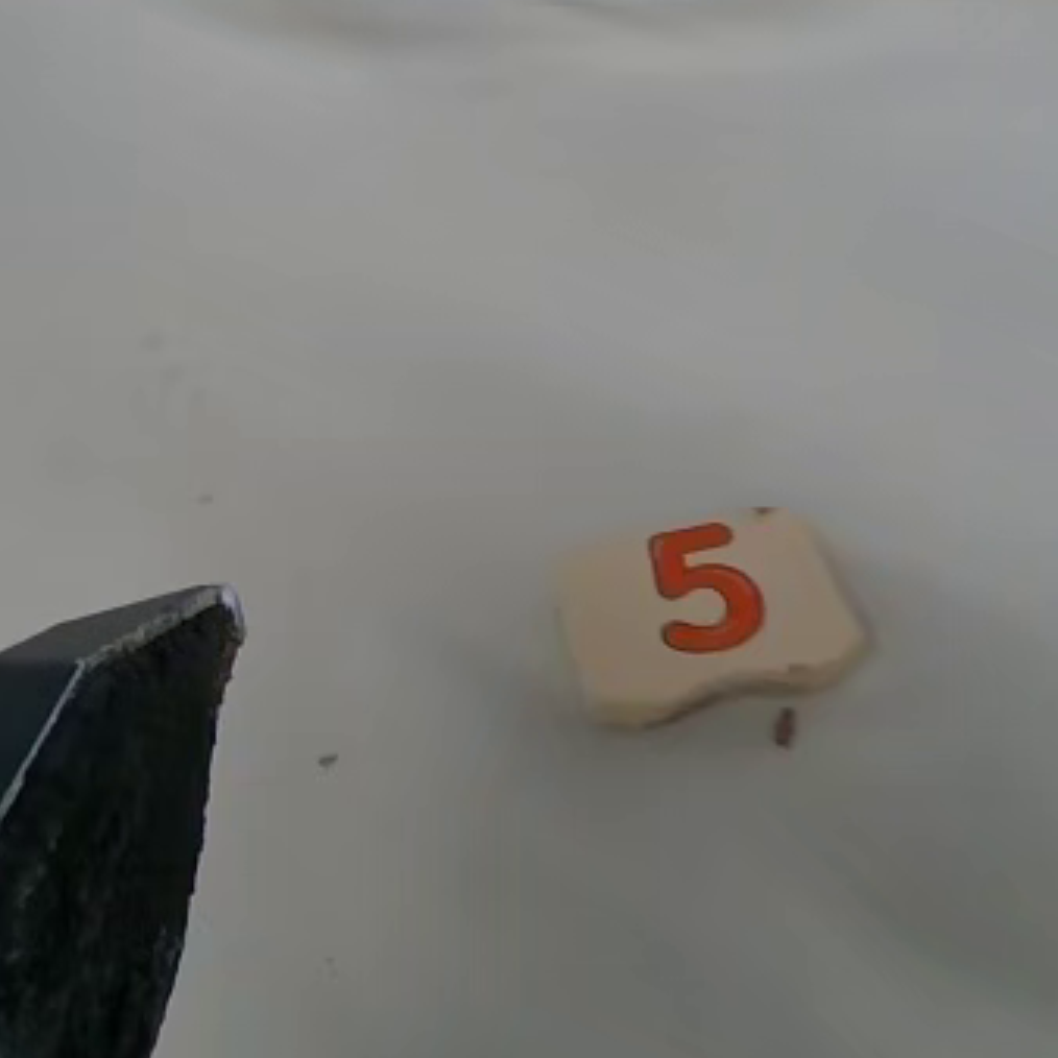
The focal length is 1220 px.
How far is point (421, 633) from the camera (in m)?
0.16
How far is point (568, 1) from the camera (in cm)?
26.6
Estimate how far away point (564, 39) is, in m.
0.26
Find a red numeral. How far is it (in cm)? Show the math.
Pixel: (674, 549)
Opposite edges: (662, 595), (752, 582)
Span in the image = √((752 − 662)² + (595 − 582)²) = 91 px
Actual span ≈ 1.2 cm
Depth = focal length × actual span ÷ span in the image = 1220 × 1.2 ÷ 91 = 16.1 cm
